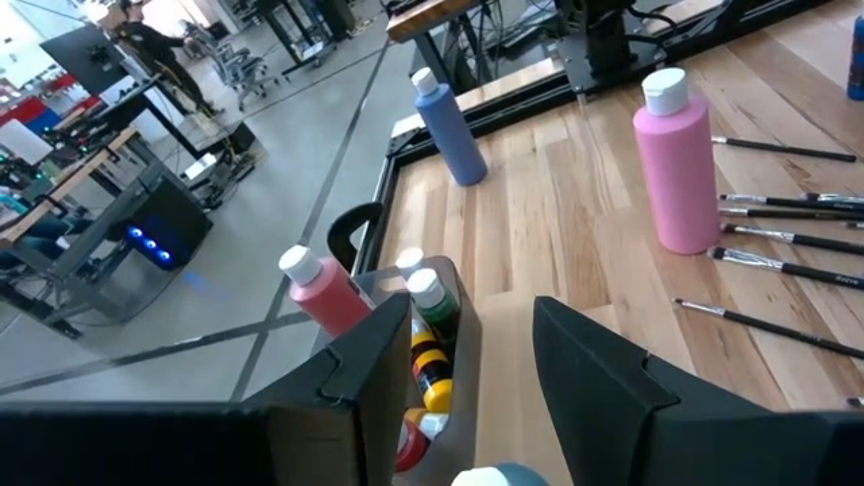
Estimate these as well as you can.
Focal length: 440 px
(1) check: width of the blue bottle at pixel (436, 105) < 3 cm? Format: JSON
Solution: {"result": false}
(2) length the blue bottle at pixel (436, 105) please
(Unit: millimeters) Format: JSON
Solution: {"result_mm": 168}
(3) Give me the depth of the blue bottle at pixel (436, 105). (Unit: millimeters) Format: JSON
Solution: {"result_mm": 549}
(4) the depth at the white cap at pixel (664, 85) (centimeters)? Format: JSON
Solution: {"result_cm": 30.0}
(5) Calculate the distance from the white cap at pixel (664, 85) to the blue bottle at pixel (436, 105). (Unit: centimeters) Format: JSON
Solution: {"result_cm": 30.2}
